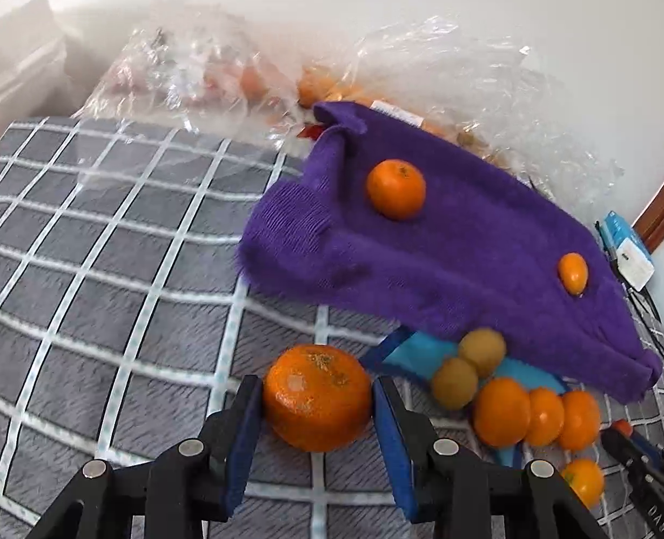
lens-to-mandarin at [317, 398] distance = 9.8 cm
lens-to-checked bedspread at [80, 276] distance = 13.0 cm
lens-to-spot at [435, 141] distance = 29.6 cm
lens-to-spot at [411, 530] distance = 9.9 cm
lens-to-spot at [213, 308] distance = 14.1 cm
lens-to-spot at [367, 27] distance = 32.5 cm
